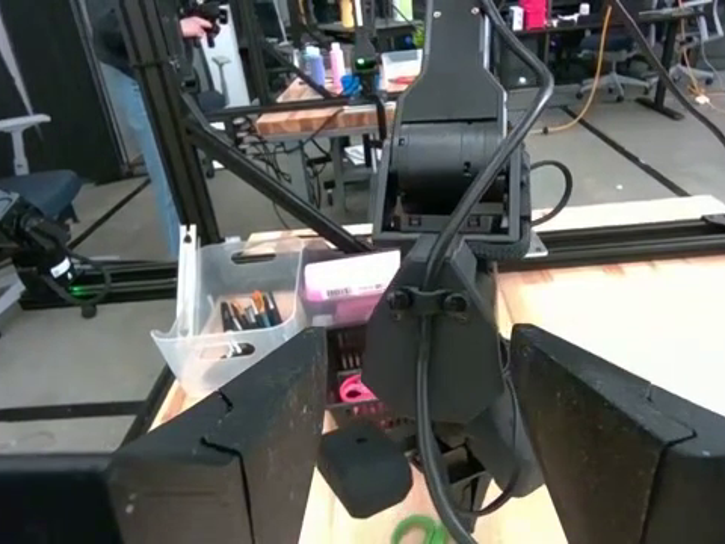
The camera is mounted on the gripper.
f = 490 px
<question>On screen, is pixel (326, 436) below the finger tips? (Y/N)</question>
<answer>Y</answer>
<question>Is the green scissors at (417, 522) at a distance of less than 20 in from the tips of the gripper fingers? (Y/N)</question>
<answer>Y</answer>
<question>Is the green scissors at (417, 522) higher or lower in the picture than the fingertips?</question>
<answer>lower</answer>
